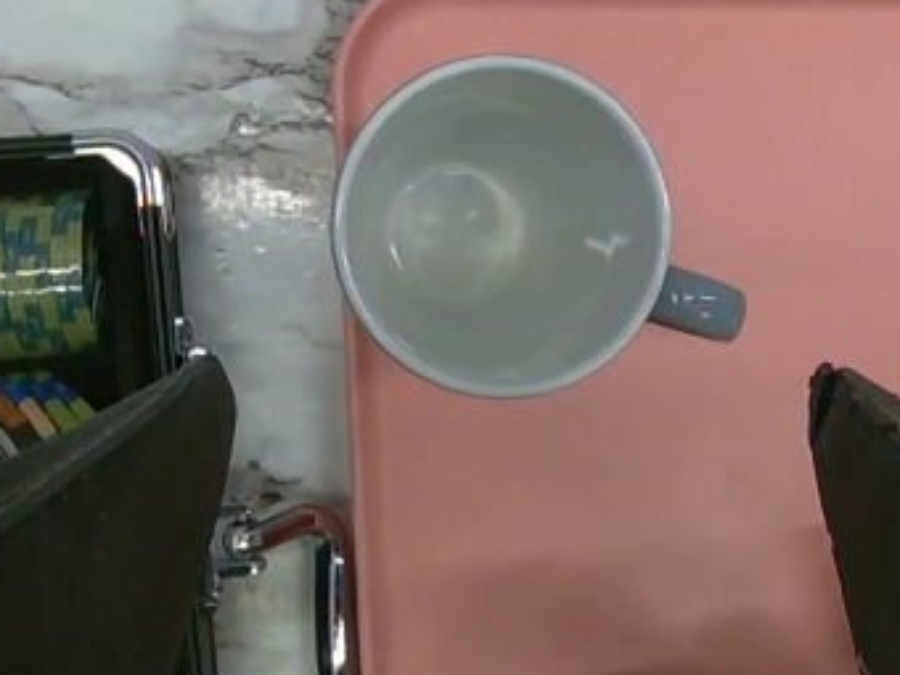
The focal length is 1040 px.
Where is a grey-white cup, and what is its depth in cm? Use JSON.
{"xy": [498, 223], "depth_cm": 28.9}
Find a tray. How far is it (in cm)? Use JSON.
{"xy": [874, 144], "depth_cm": 31.9}
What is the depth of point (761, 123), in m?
0.312
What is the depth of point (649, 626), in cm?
30.5
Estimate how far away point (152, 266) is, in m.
0.244
